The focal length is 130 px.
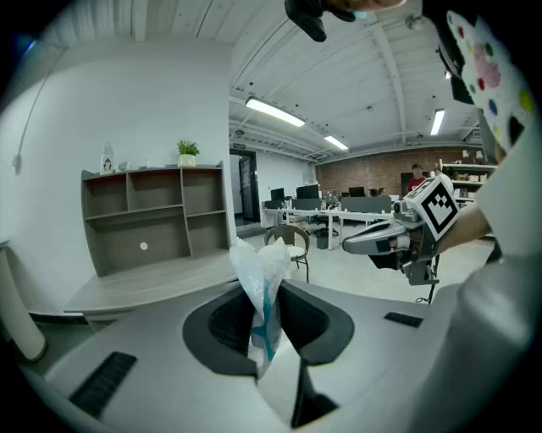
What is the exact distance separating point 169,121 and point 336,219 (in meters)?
4.331

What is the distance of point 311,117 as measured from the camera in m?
2.575

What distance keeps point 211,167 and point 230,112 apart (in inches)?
91.01

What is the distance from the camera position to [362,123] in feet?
8.335

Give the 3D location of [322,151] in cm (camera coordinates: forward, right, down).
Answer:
(446.2, 203.4, -248.0)

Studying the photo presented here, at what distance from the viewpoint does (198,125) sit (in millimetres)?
747

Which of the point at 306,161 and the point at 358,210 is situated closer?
the point at 358,210

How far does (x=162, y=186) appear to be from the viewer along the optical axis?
0.656 m

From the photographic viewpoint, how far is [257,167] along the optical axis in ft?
13.360

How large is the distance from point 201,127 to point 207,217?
26.58 inches

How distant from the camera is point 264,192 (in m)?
4.273

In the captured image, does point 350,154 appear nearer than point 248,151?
No

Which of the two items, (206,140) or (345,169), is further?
(345,169)

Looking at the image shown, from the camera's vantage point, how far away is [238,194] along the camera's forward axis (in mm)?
4642

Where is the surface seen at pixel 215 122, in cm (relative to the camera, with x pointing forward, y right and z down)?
(82.0, -42.3, -72.7)

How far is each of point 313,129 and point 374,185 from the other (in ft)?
10.433

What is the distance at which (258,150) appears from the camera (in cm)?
407.2

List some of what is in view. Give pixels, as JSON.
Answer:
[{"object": "wad", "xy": [257, 269]}]
